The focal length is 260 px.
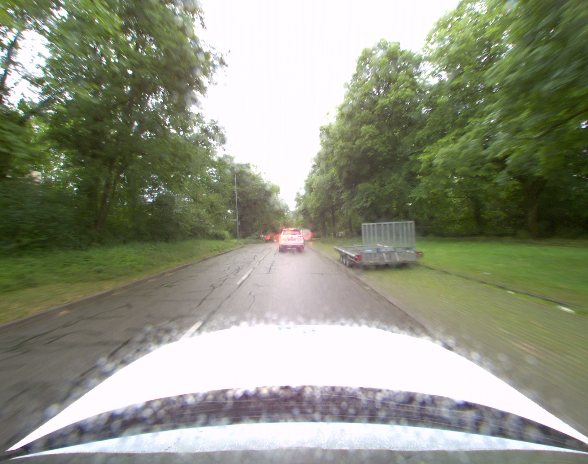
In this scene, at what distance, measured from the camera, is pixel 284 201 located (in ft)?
178

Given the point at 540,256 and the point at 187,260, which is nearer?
the point at 540,256

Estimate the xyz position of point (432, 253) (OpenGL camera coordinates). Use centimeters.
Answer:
(601, -90, -1140)

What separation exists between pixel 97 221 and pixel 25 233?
3.61 m

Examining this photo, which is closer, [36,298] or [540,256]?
[36,298]

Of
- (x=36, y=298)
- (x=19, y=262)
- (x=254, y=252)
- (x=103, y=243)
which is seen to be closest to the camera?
(x=36, y=298)

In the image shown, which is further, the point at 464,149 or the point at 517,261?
the point at 517,261

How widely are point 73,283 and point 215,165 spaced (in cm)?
688

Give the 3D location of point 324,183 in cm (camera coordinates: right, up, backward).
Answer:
(313, 498, -2677)

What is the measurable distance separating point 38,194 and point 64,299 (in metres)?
9.18

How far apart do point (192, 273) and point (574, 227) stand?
31.1 m

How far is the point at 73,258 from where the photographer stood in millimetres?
9010

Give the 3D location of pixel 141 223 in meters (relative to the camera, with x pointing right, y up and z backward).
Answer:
(-8.89, 0.54, -15.35)

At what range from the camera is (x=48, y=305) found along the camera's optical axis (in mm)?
5703

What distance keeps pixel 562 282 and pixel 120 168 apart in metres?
17.2

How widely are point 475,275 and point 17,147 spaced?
12452 millimetres

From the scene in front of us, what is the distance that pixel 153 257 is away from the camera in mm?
11656

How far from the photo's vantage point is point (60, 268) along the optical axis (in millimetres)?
8193

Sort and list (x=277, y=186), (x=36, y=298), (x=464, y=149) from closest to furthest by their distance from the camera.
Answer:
(x=36, y=298) → (x=464, y=149) → (x=277, y=186)

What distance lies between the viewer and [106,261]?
9.36 meters

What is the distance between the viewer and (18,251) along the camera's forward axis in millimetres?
9401

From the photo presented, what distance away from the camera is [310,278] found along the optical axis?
26.3 feet

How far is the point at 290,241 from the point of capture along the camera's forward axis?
17.8m
